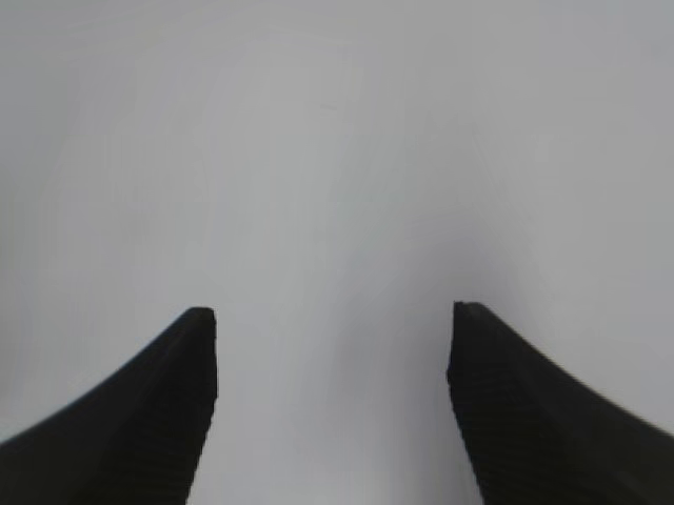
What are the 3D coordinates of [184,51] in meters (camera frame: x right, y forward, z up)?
(-0.132, 0.445, 0.156)

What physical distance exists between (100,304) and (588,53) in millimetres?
416

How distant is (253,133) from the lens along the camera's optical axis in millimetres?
407

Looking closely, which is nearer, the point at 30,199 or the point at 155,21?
the point at 30,199

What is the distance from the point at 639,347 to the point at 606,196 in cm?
10.6

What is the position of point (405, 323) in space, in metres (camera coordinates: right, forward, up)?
(0.044, 0.339, -0.059)

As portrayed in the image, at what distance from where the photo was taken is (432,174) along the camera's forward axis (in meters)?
0.383

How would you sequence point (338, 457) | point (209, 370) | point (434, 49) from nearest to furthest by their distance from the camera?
point (209, 370), point (338, 457), point (434, 49)

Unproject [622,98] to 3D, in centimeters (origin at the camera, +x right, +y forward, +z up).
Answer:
(21.7, 39.9, 10.4)

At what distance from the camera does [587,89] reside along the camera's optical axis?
0.404m

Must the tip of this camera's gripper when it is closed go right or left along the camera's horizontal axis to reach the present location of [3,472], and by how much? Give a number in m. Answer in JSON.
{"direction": "left", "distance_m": 0.040}

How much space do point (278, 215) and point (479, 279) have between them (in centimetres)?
14.9

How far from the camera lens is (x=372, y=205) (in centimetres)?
37.6

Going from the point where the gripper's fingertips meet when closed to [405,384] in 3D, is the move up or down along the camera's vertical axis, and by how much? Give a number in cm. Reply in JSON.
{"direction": "down", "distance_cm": 6.9}

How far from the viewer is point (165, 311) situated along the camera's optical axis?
0.352 m

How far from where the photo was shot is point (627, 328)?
330 millimetres

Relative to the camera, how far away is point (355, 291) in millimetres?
350

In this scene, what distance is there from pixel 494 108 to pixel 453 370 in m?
0.326

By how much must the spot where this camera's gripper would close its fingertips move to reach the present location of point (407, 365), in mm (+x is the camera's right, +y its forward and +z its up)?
(44, 207, -59)

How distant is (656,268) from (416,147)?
18.1 centimetres

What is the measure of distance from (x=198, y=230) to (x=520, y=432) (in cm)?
32.4

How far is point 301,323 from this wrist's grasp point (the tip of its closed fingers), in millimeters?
227

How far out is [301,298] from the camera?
0.351m

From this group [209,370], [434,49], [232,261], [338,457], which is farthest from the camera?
[434,49]

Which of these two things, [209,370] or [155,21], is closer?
[209,370]

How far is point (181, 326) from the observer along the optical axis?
0.105m

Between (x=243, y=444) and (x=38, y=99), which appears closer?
(x=243, y=444)
